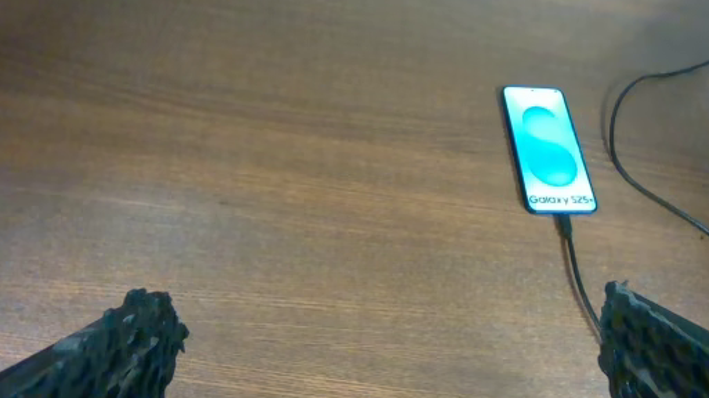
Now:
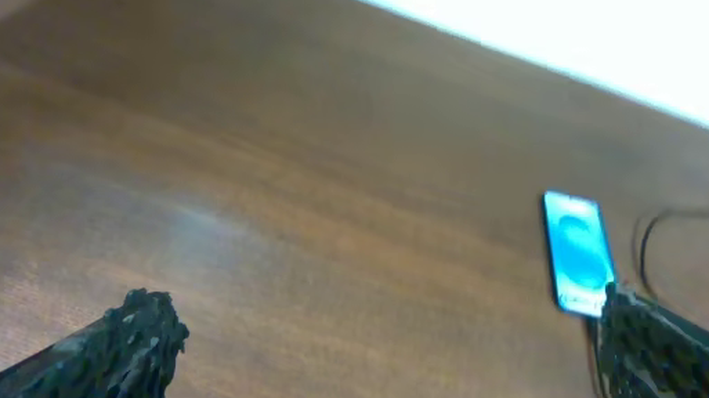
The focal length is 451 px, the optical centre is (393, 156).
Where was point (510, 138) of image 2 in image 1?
[460, 30]
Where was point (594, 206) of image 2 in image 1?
[558, 93]
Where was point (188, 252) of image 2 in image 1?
[123, 243]
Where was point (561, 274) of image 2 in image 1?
[529, 175]
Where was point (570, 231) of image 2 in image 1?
[534, 124]
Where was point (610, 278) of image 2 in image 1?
[581, 171]
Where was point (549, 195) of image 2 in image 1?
[508, 90]
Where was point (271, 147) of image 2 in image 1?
[190, 101]
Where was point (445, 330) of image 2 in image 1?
[414, 262]
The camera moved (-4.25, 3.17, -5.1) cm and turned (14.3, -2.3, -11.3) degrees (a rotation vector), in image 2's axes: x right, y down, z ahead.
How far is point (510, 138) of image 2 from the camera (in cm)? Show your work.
Match in image 1: (460, 30)
Lens distortion: small
With the camera's turn undone = (460, 30) rotated by (-14.3, 2.3, 11.3) degrees = (488, 161)
Disparity in y = 161 − 138 = 23 px
Pixels from centre = 161 − 156 = 5 px
Depth = (focal length × move down − pixels from centre × move ahead) / disparity = (451 × 3.17 − 5 × (-5.1)) / 23 = (1429.67 − (-25.5)) / 23 = 1455.17 / 23 = 63.3 cm
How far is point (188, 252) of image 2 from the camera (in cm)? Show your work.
Match in image 1: (123, 243)
Lens distortion: small
With the camera's turn undone = (123, 243) rotated by (-14.3, 2.3, 11.3) degrees = (106, 306)
Disparity in x = 106 − 188 = -82 px
Pixels from centre = 106 − 393 = -287 px
Depth = (focal length × move right − pixels from centre × move ahead) / disparity = (451 × (-4.25) − (-287) × (-5.1)) / (-82) = (-1916.75 − 1463.7) / (-82) = -3380.45 / (-82) = 41.2 cm
